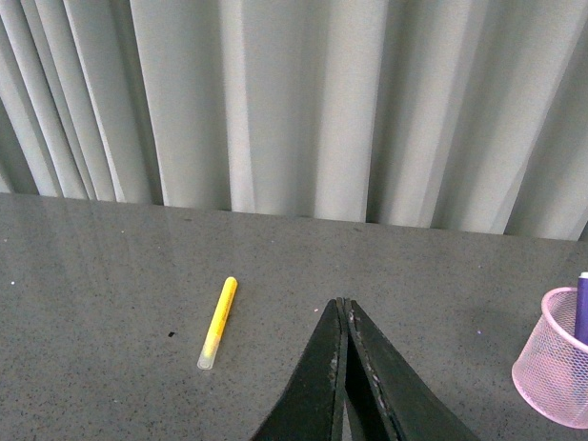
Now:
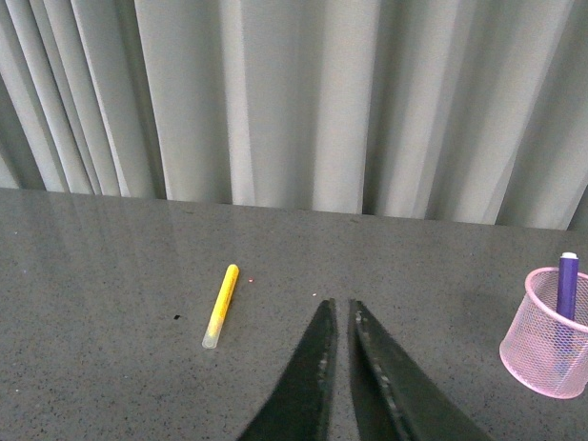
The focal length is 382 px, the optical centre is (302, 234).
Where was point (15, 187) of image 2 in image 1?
[7, 191]
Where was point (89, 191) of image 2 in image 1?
[83, 196]
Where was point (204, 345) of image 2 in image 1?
[199, 365]
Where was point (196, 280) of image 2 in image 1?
[193, 293]
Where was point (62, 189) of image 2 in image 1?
[55, 193]
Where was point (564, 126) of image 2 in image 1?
[578, 133]
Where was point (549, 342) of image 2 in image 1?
[567, 369]
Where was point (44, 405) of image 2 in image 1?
[26, 433]
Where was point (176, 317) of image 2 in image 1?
[171, 334]
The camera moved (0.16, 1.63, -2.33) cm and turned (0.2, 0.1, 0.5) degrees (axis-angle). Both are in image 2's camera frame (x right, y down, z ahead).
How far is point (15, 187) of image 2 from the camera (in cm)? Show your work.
In image 1: (7, 191)
Lens distortion: small
Without the rotation = (7, 191) rotated by (-0.2, -0.1, -0.5) degrees = (6, 195)
Disparity in x = 6 - 15 = -9 px, too small to triangulate
Depth ≈ 71.0 cm
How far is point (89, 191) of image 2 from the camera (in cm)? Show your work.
In image 1: (83, 196)
Lens distortion: small
Without the rotation = (83, 196) rotated by (-0.2, -0.1, -0.5) degrees = (82, 199)
Disparity in y = 199 - 191 = 8 px, too small to triangulate
Depth ≈ 69.8 cm
